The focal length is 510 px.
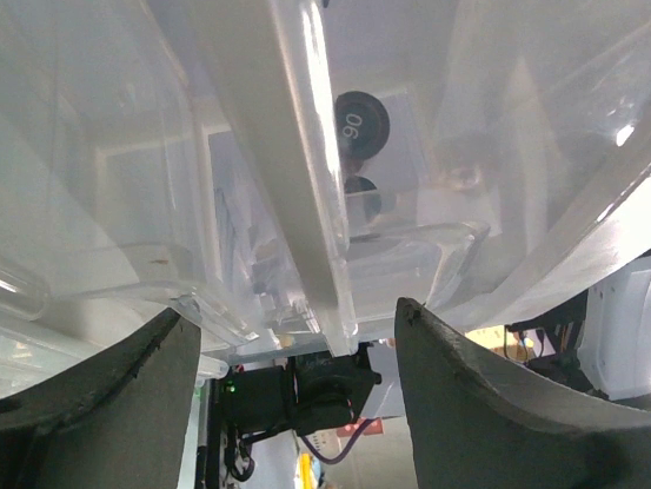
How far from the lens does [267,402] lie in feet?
1.60

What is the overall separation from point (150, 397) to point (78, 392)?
2.0cm

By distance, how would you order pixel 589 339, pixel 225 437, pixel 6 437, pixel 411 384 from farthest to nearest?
1. pixel 589 339
2. pixel 225 437
3. pixel 411 384
4. pixel 6 437

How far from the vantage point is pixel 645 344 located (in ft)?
1.64

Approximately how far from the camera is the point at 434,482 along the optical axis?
10.5cm

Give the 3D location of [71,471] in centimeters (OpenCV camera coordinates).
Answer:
(-3.3, 3.0, 6.4)

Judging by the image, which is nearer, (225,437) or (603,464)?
(603,464)

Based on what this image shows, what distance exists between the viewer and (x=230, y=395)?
0.49 metres

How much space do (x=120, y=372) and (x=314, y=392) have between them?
1.348ft

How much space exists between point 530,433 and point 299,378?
1.436 ft

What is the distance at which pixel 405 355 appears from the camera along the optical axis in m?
0.13

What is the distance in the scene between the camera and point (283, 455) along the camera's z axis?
2.673 ft

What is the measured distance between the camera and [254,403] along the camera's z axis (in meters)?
0.49

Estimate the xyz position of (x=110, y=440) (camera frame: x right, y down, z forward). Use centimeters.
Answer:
(-3.4, 3.1, 7.7)

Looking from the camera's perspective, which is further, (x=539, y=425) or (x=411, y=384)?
(x=411, y=384)

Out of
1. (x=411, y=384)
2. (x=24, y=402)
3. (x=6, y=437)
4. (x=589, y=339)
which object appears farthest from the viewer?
(x=589, y=339)

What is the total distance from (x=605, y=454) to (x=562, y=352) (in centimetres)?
57.8

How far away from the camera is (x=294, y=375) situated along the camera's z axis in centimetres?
49.4

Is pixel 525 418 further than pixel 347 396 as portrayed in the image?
No

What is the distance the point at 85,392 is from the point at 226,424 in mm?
432

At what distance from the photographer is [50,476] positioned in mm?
59

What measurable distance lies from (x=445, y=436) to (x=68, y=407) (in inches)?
2.61

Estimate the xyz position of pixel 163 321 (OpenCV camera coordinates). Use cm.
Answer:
(-3.8, 1.8, 11.7)
